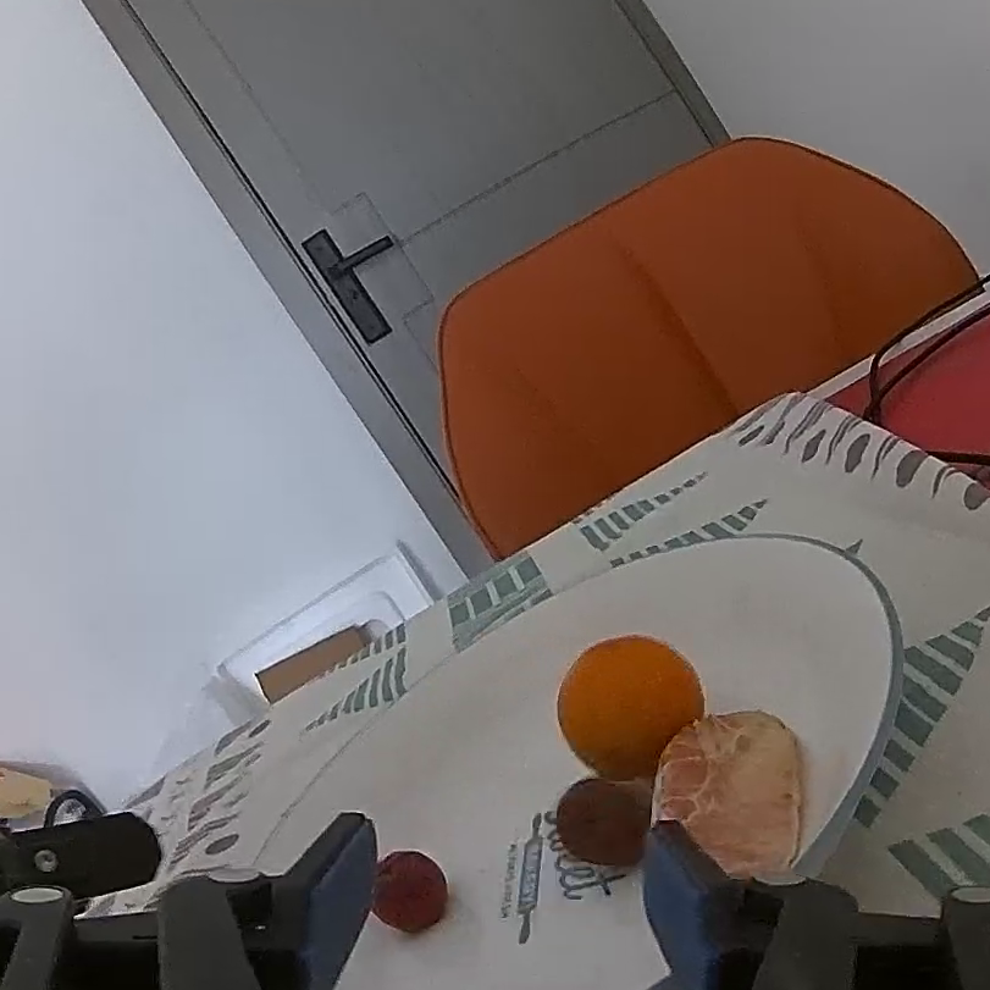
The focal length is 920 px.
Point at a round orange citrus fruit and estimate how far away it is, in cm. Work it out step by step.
Location: (631, 690)
Edge pixels: (579, 758), (672, 649)
Apparent size = sqrt((672 - 579)^2 + (758 - 649)^2) = 143 px
Real size ≈ 4.0 cm
Depth = focal length * real size / apparent size = 920 * 4.0 / 143 = 25.7 cm
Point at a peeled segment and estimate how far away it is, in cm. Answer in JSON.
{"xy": [733, 773], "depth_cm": 21.7}
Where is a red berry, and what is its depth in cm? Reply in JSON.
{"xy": [407, 894], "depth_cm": 25.9}
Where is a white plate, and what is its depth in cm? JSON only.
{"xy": [462, 773], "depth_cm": 30.9}
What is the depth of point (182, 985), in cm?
7.1
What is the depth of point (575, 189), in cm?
157.0
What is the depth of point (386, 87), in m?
1.485
